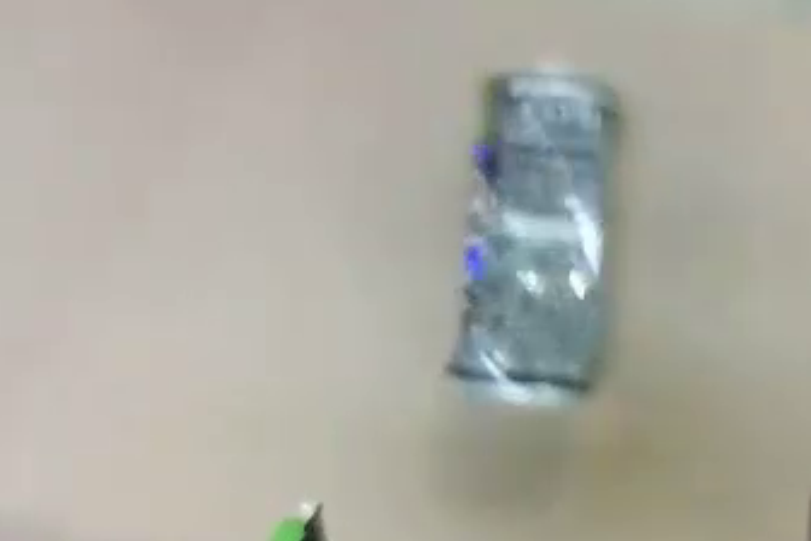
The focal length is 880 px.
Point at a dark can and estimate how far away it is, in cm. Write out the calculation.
Position in the image: (537, 233)
Endpoints: (523, 400), (563, 70)
Span in the image = sqrt((563 - 523)**2 + (400 - 70)**2) = 332 px
Physical span ~ 10.9 cm
Depth = focal length * physical span / span in the image = 880 * 10.9 / 332 = 28.9 cm
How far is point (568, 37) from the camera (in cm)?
33.0
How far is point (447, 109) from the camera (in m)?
0.330
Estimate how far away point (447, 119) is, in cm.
33.0
